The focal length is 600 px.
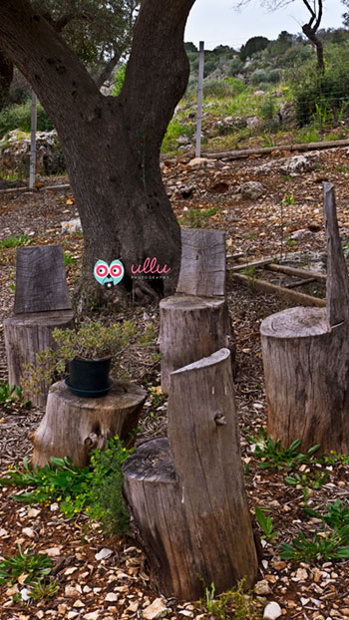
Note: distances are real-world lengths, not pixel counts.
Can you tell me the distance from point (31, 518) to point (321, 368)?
1.55 m

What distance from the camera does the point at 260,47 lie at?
30266 millimetres

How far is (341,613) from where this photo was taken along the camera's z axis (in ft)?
7.00

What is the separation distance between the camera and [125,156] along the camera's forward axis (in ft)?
16.4

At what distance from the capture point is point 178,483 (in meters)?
2.11

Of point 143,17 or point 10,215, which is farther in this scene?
point 10,215

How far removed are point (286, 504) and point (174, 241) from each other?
2838 millimetres

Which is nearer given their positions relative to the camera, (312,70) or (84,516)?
(84,516)

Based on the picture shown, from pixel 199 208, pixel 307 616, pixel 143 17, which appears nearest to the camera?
pixel 307 616

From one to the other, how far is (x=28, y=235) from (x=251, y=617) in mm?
6599

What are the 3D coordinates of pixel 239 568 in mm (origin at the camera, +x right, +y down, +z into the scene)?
(235, 931, 2176)

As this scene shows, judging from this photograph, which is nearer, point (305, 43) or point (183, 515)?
point (183, 515)

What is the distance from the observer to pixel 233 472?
2.15 meters

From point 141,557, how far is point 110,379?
1000 millimetres

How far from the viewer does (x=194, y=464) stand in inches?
82.4

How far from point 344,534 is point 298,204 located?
578 centimetres

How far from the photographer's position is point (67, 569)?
7.86 ft

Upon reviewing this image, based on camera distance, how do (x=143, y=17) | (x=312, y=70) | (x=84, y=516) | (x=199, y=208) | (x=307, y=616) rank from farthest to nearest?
(x=312, y=70) > (x=199, y=208) > (x=143, y=17) > (x=84, y=516) > (x=307, y=616)

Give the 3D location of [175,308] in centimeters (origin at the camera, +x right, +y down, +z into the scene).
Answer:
(1, -1, 370)

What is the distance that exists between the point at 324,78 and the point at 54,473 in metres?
10.7

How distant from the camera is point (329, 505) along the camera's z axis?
265 cm

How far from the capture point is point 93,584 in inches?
91.0

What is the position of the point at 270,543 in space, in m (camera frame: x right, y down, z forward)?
(0.39, 0.95, 2.47)
